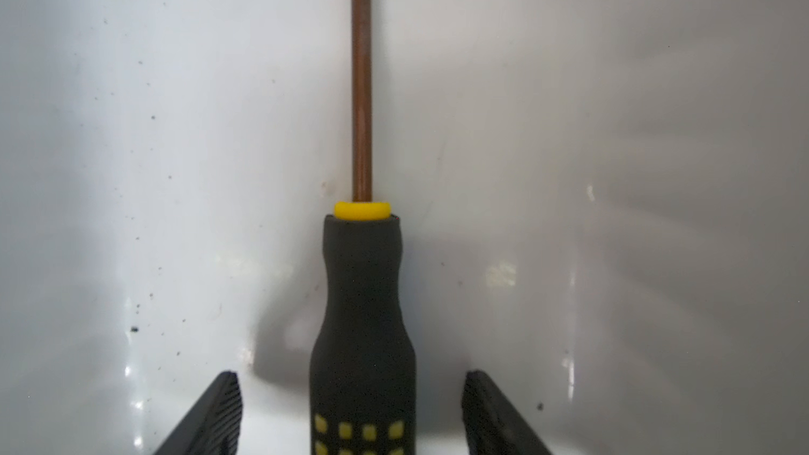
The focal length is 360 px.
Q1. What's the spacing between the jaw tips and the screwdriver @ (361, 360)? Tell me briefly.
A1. Distance from the claw tips to the screwdriver @ (361, 360) is estimated at 19 millimetres.

